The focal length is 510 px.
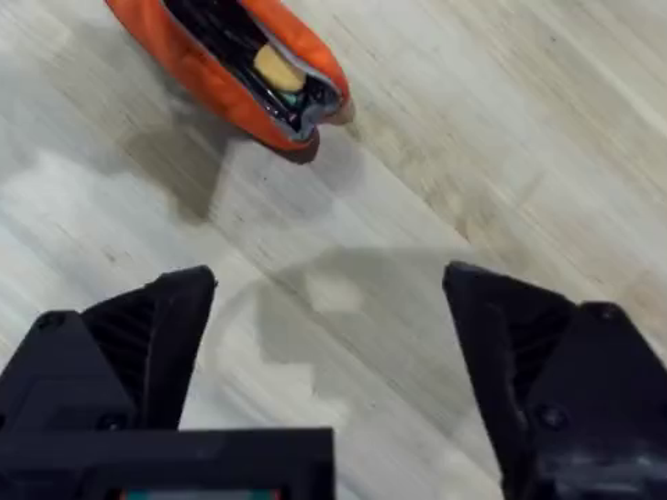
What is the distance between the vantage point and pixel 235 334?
425 mm

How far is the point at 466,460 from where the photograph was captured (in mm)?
436

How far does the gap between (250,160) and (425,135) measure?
0.487 feet

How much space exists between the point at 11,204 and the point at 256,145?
0.681 feet

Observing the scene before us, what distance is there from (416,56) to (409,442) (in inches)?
12.85

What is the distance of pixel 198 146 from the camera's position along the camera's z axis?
1.379 feet

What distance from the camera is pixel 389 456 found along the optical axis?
43.3 cm

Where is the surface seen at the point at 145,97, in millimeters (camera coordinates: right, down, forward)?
(-156, -127, 418)

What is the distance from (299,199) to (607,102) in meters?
0.276

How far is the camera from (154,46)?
0.365 m

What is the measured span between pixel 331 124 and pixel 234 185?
9.6cm

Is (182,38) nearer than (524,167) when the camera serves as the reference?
Yes

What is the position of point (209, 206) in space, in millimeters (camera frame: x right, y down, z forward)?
(-104, -37, 422)

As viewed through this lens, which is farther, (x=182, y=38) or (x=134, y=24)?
(x=134, y=24)

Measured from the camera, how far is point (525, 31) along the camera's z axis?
430 millimetres

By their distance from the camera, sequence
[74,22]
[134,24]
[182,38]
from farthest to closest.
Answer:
1. [74,22]
2. [134,24]
3. [182,38]

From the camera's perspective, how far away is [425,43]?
0.427m

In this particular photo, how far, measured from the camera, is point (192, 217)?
42.2cm

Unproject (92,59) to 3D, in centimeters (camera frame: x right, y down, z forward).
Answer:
(-20.0, -15.8, 41.5)

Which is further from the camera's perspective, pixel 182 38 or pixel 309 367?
pixel 309 367

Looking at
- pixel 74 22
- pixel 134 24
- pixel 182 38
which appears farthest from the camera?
pixel 74 22

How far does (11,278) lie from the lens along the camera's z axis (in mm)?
416

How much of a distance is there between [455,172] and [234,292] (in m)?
0.211
